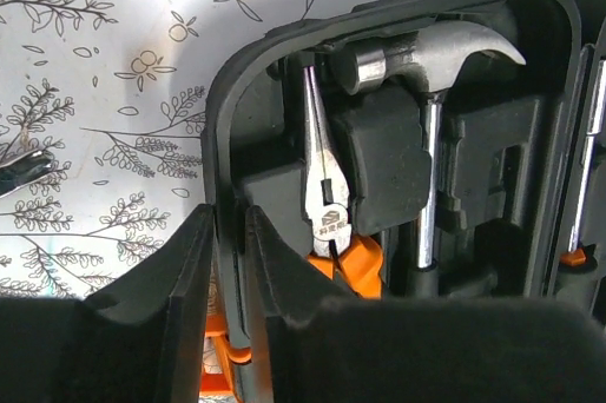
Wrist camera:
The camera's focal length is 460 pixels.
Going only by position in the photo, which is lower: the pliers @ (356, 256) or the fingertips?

the pliers @ (356, 256)

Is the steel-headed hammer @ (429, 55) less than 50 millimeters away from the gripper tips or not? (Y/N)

N

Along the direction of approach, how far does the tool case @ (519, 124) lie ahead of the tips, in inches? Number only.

1.6

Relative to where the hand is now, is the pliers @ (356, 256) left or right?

right

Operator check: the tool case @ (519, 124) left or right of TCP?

right

